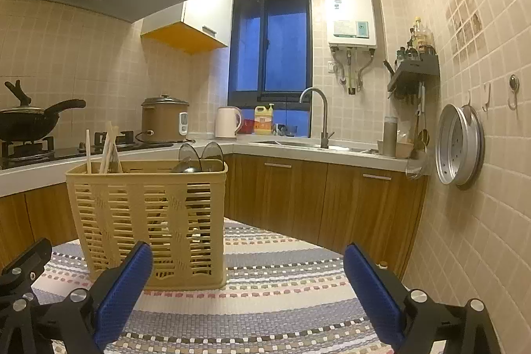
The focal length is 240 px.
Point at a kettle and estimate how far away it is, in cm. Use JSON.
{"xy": [230, 119], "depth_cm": 168.3}
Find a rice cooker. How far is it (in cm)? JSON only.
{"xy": [164, 115], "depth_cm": 116.9}
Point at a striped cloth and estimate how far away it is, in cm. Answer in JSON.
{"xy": [282, 351], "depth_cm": 18.2}
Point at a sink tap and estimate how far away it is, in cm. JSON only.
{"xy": [325, 136], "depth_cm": 147.5}
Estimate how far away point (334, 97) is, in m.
1.580
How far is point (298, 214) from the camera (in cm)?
122.7
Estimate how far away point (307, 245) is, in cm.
38.3
